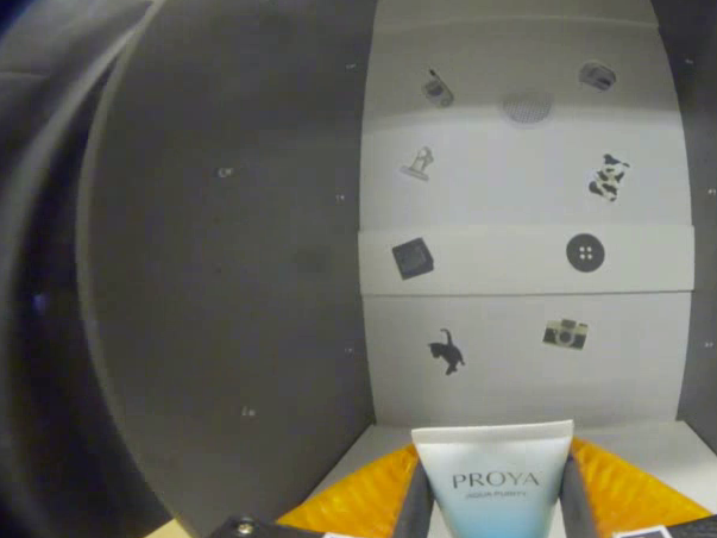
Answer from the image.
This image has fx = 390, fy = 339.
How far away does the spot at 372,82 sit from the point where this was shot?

17.5 in.

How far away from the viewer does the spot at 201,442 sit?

7.4 in.

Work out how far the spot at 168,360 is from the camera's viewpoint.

7.2 in.

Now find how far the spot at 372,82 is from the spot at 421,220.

8.6 in.

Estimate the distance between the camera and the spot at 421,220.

16.4 in.

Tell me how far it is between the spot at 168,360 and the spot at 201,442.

2.2 in.

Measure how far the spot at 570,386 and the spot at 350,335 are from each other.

9.5 in.

